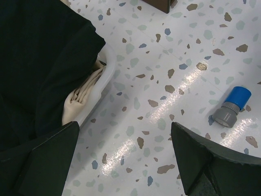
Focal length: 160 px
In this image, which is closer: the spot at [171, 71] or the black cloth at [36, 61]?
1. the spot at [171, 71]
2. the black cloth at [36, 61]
2
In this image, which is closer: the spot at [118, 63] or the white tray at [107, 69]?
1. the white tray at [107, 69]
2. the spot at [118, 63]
1
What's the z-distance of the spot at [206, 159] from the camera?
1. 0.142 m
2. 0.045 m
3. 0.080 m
3
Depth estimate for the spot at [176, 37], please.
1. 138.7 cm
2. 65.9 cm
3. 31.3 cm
3
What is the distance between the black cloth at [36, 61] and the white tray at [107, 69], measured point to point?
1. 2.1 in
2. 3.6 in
2
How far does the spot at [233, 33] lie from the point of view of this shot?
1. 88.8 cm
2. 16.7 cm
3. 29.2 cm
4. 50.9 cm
3
